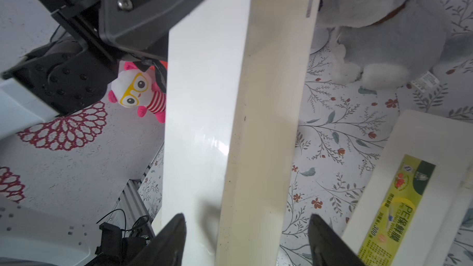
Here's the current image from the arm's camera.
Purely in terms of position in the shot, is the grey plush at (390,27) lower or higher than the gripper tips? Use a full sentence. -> In the shot, the grey plush at (390,27) appears higher than the gripper tips.
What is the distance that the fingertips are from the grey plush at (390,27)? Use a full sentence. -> The distance separating the grey plush at (390,27) from the fingertips is 29.2 centimetres.
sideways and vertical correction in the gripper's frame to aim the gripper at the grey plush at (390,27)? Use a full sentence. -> The in-plane displacement from the gripper axis to the grey plush at (390,27) amounts to 19.0 centimetres to the right and 9.4 centimetres up.
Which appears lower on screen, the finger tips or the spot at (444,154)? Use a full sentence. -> In the camera image, the finger tips appear lower than the spot at (444,154).
